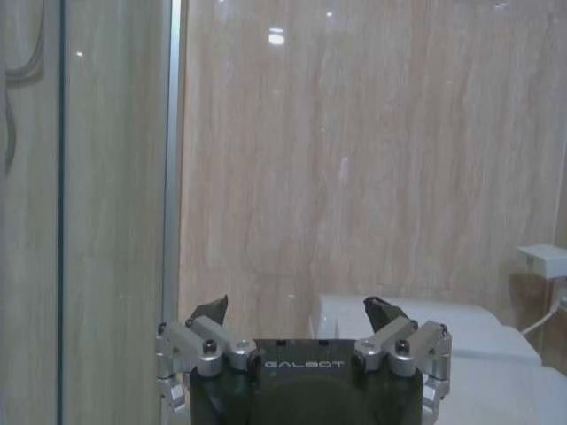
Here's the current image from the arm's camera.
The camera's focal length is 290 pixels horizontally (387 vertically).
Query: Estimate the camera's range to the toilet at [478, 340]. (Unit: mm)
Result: around 470 mm
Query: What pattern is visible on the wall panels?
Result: The wall panels have a vertical, streaked grain resembling stone or wood.
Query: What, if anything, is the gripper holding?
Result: The gripper does not appear to be holding anything.
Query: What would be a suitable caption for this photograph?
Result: A robotic gripper faces a bathroom wall beside a glass partition.
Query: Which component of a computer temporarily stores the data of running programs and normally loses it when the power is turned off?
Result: Random-access memory (RAM)
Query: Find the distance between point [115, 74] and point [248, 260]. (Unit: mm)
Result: around 478 mm
